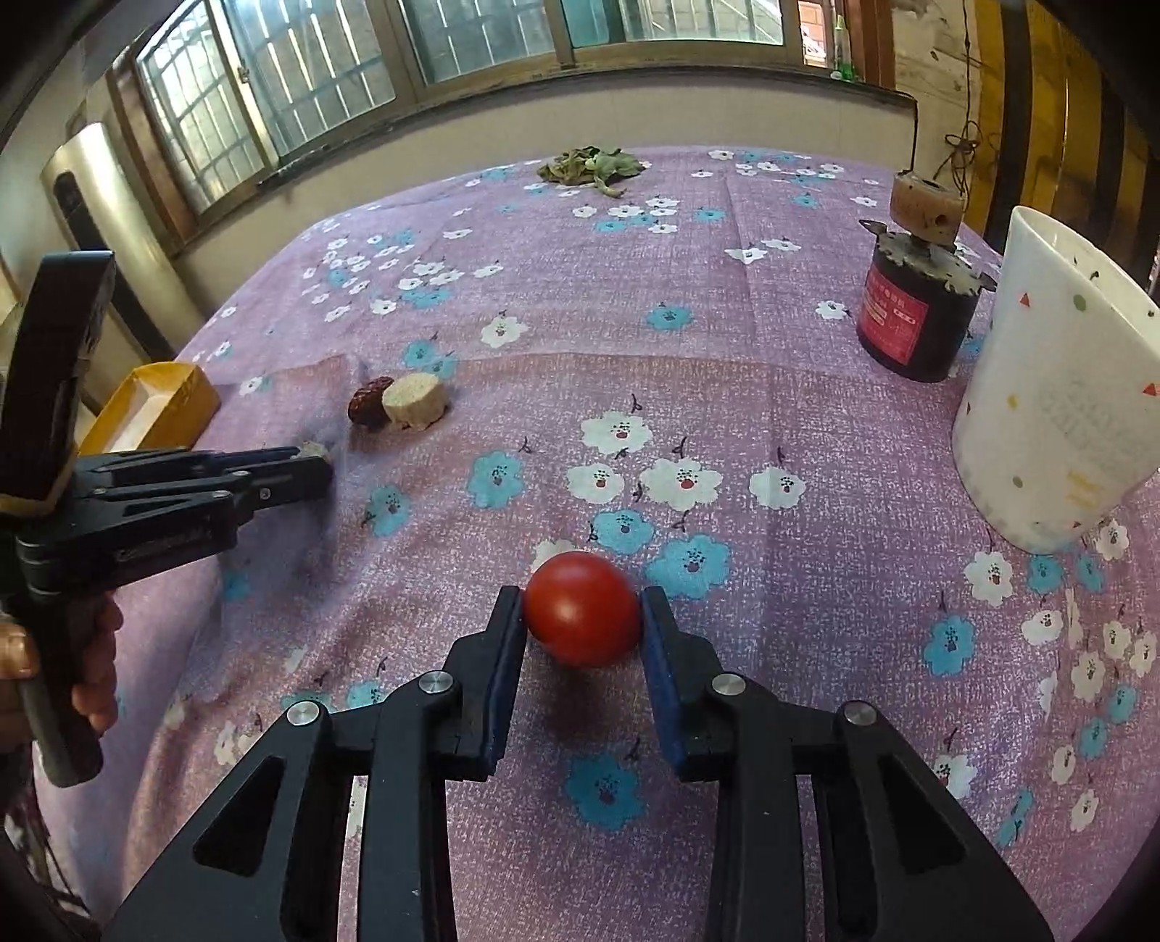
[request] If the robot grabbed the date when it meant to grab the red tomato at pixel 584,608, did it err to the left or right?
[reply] Left
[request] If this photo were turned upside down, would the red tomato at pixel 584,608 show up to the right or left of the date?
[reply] Left
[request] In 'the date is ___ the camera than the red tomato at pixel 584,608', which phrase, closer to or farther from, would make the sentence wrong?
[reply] Closer to
